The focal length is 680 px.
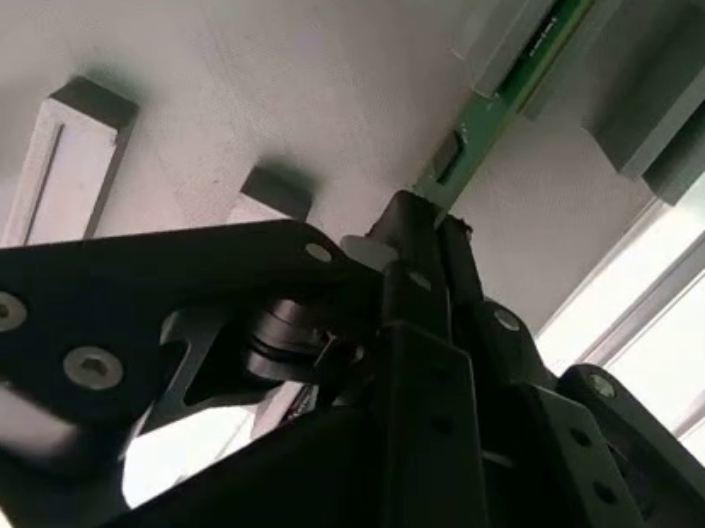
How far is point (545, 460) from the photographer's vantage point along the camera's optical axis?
8.8cm

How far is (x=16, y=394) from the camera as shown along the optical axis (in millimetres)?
69

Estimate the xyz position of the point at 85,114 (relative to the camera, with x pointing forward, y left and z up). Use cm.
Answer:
(15.3, 6.0, 3.3)

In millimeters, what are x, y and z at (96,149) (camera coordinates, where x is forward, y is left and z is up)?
(159, 60, 27)

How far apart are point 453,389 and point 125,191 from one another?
0.113m

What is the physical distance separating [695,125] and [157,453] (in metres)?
0.192

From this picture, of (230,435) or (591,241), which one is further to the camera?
(230,435)

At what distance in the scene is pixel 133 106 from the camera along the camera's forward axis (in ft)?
0.528

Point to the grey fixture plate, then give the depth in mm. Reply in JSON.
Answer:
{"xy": [257, 5], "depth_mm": 147}

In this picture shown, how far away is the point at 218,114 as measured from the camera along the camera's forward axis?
0.161 meters

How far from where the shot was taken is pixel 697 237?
176 mm

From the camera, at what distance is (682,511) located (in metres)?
0.101

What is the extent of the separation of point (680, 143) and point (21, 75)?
148 millimetres

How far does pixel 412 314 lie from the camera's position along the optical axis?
111 millimetres

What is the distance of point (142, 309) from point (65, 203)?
0.094 meters

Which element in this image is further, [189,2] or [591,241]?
[591,241]

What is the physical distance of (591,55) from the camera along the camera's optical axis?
14.7cm
